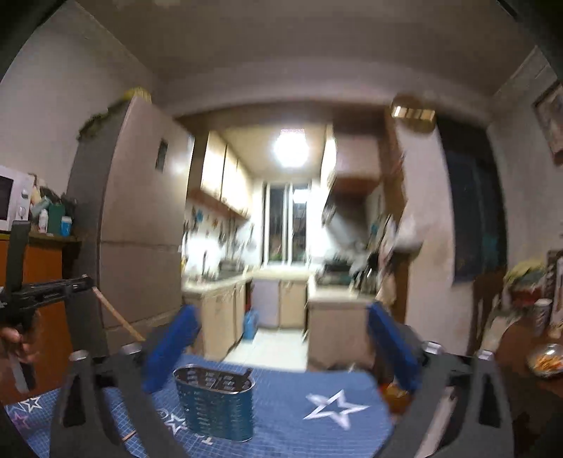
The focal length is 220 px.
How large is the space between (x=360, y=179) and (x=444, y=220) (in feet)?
2.328

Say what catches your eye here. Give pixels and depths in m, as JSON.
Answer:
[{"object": "holder", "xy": [215, 402], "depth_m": 0.284}, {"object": "kitchen", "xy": [282, 264], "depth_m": 3.486}]

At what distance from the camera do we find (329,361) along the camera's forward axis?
1382mm

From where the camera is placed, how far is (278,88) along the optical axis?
1284 mm

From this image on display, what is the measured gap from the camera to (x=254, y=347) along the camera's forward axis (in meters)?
2.253

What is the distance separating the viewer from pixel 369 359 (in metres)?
1.341

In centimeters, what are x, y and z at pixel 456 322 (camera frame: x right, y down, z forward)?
(116.9, 54.7, 100.8)

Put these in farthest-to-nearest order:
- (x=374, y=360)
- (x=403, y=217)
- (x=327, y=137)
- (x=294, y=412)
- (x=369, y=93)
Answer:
(x=327, y=137)
(x=374, y=360)
(x=369, y=93)
(x=403, y=217)
(x=294, y=412)

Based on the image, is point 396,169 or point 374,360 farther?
point 374,360

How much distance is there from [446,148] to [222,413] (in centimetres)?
188.8

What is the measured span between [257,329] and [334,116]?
2726 millimetres

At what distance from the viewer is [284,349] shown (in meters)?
2.250

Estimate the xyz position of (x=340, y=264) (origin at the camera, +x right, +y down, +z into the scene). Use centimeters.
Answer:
(57.2, 23.0, 203.2)

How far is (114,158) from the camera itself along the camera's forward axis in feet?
2.117

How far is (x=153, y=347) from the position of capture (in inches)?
2.73

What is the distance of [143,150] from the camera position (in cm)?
80.0

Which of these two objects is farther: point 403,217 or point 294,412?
point 403,217

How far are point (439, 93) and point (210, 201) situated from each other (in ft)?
8.336
